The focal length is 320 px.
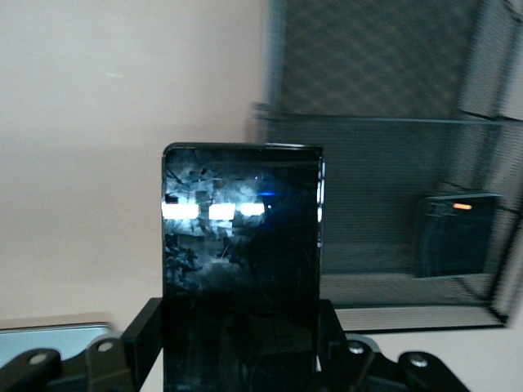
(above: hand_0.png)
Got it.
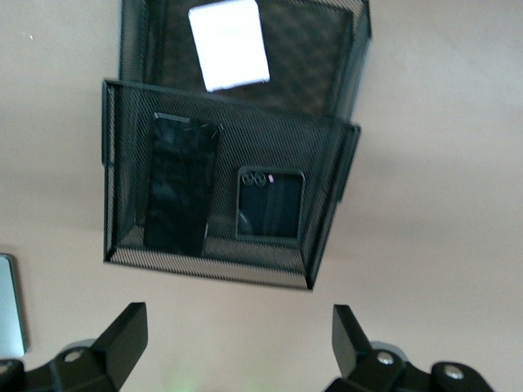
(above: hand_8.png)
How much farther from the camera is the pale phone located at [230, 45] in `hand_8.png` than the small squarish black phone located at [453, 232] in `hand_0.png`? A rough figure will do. 6 cm.
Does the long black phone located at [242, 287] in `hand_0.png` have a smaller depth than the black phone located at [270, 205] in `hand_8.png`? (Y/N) Y.
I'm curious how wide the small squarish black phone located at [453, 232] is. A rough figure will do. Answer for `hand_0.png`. 7 cm.
